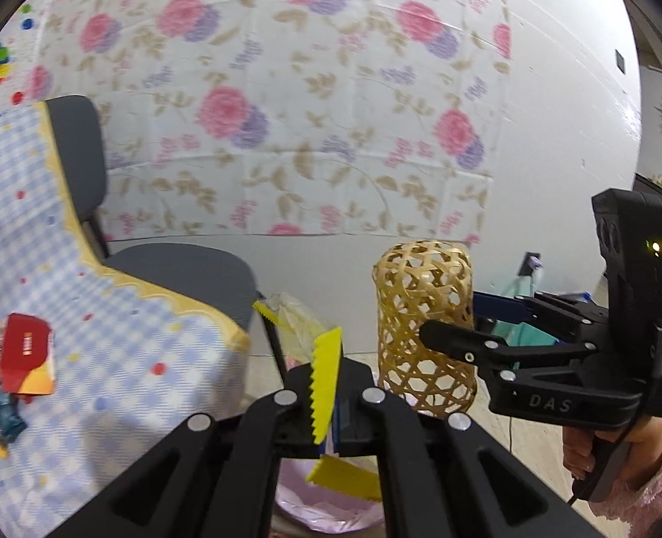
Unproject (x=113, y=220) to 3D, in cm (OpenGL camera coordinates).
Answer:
(-54.2, 12.8, -51.5)

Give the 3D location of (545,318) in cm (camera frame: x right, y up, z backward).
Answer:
(15.1, -3.3, -14.6)

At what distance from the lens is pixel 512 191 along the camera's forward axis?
606 mm

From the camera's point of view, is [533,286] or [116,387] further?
[533,286]

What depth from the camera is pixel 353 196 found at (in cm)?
57.8

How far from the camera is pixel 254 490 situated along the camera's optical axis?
0.043 metres

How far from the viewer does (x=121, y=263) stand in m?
0.357

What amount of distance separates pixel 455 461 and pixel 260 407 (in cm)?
5.8

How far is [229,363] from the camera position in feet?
0.828

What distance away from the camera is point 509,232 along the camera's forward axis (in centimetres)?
67.5

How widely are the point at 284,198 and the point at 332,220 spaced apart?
0.117 meters

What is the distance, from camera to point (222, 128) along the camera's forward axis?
18.35 inches

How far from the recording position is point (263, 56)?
0.399 m

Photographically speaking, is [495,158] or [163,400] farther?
[495,158]

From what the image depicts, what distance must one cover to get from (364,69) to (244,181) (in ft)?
1.116

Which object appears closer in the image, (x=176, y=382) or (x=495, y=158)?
(x=176, y=382)

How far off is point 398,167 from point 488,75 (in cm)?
34.5

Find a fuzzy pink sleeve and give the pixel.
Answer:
(656, 511)
